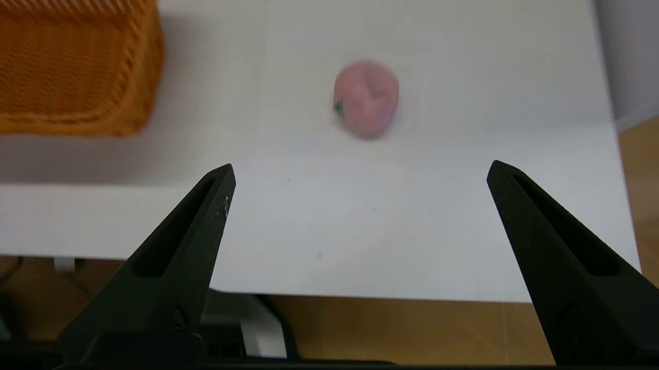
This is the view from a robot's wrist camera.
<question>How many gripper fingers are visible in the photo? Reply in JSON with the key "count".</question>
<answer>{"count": 2}</answer>
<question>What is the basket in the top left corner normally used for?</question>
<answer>It is normally used for holding or carrying things.</answer>
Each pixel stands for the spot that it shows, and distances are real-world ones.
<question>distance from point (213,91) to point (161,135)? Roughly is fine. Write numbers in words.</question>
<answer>six centimetres</answer>
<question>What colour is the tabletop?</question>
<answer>The tabletop is white.</answer>
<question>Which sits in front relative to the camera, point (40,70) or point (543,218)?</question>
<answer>point (543,218)</answer>
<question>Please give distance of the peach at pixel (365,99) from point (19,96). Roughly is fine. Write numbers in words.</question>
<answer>thirty-three centimetres</answer>
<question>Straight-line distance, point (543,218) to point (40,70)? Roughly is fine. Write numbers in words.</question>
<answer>forty-three centimetres</answer>
